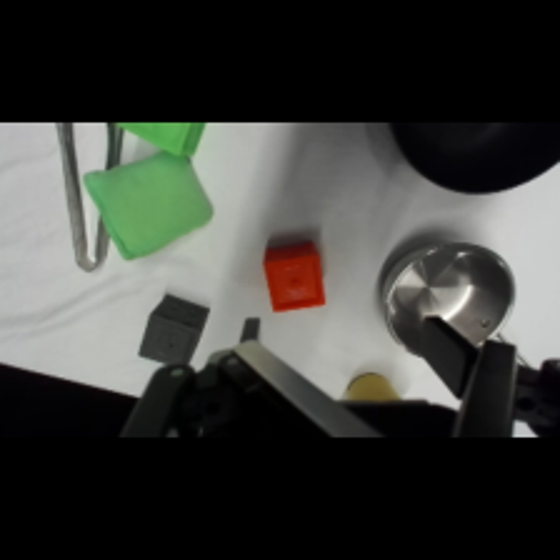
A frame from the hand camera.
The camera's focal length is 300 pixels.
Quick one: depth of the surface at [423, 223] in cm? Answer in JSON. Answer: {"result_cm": 33.8}
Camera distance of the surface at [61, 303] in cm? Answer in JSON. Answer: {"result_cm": 37.4}
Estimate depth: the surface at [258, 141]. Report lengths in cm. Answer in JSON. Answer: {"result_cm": 30.8}
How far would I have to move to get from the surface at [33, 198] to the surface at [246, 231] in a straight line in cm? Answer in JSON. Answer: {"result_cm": 23.2}
